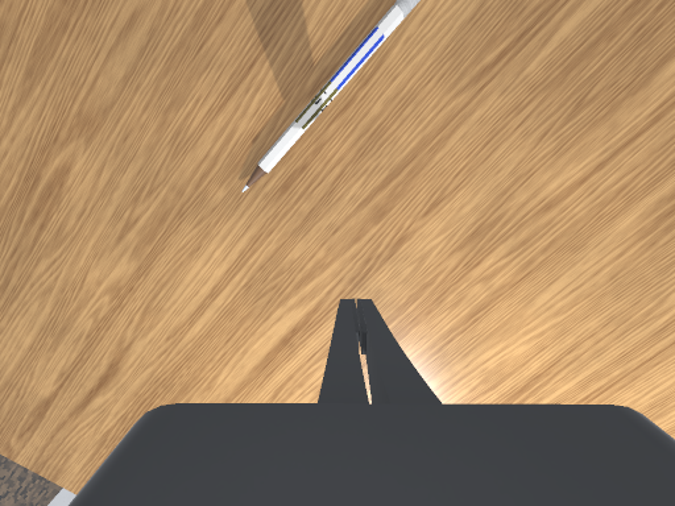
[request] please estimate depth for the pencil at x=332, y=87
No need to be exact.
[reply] Around 159 millimetres.
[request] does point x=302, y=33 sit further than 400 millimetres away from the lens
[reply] no
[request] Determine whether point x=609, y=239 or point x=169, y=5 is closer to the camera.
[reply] Point x=169, y=5 is closer to the camera.
